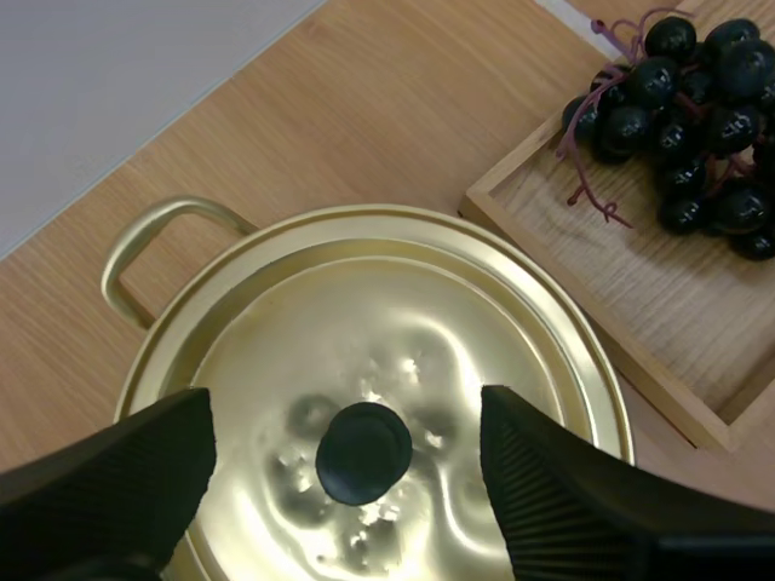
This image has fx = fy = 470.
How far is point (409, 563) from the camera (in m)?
0.145
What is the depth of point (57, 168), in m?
0.256
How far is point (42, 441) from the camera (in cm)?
22.7
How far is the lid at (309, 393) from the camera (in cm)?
15.5
